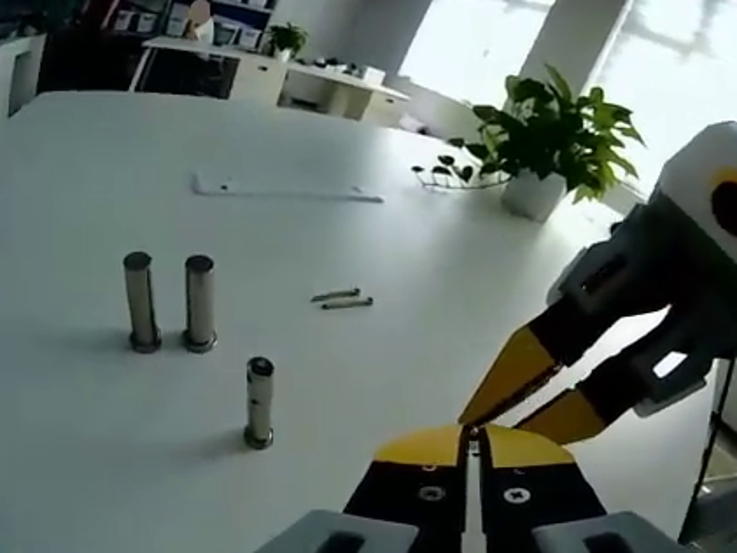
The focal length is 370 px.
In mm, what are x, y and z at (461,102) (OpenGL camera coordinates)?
(854, 1746, -3338)

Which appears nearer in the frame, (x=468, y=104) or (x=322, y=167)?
(x=322, y=167)

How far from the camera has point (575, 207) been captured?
120.6cm

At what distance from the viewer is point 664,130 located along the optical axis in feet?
5.654

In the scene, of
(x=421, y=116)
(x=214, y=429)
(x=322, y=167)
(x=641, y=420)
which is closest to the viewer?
(x=214, y=429)

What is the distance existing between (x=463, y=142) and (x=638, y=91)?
212.4cm

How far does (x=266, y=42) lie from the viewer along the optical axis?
300.4 cm

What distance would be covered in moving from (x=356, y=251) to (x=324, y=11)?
18.753 ft

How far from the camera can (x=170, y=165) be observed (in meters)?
0.465

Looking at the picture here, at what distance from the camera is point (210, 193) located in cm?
43.4

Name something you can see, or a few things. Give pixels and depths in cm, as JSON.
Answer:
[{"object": "short pin", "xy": [261, 401], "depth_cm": 17.7}]

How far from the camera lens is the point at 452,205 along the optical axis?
69.2cm

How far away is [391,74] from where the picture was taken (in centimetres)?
429.4

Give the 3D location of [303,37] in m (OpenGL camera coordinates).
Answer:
(-0.731, 2.131, -2.875)

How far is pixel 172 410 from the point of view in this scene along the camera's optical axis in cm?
19.7

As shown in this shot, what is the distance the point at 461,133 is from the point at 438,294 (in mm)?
3368

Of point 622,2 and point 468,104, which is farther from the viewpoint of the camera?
point 468,104

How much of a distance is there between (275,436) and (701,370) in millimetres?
225
